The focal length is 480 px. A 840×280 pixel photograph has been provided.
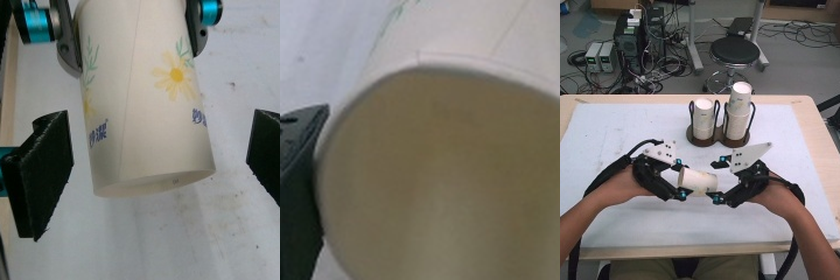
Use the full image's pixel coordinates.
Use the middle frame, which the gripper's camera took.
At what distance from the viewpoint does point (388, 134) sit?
7.8 cm

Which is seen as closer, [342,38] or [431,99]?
[431,99]

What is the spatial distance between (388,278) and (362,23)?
0.736 feet

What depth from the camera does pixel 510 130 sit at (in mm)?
76

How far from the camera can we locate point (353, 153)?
8.0 cm

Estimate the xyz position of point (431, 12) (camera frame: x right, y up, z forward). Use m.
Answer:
(0.002, 0.022, 0.081)

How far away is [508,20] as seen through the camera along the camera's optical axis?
79 millimetres

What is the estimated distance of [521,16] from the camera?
0.267ft

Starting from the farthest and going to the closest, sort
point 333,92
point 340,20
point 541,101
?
1. point 340,20
2. point 333,92
3. point 541,101

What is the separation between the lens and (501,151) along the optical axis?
78 millimetres

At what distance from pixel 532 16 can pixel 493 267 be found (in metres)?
0.05

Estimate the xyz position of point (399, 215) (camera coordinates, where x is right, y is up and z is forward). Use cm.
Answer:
(-0.4, -1.3, 8.5)

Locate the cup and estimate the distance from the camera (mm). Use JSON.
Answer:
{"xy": [475, 158], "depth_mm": 79}

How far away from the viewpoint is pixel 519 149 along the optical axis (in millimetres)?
77

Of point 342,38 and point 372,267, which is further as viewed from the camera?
point 342,38

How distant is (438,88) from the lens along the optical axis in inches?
2.87

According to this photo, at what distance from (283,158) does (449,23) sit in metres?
0.04
